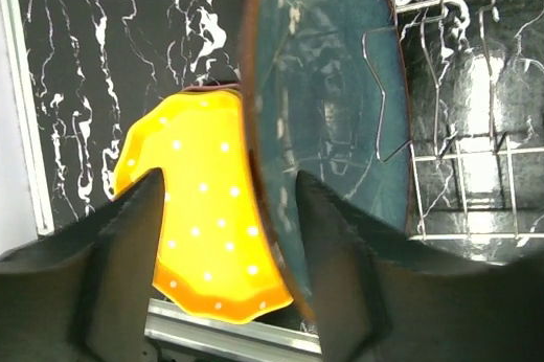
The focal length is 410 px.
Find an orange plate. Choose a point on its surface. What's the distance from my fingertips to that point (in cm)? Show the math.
Where the fingertips would meet: pixel (233, 180), depth ≈ 14.9 cm
Orange plate: pixel (214, 265), depth ≈ 35.8 cm
Ahead = object depth − fingertip depth = 35.8 − 14.9 = 20.9 cm
Right of the fingertips ≈ -1.9 cm
Down from the fingertips ≈ 10.2 cm
Straight-line distance = √(ahead² + right² + down²) = √(20.9² + (-1.9)² + 10.2²) = 23.3 cm
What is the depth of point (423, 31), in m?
0.301
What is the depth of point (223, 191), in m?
0.346
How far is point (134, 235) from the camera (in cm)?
10.2
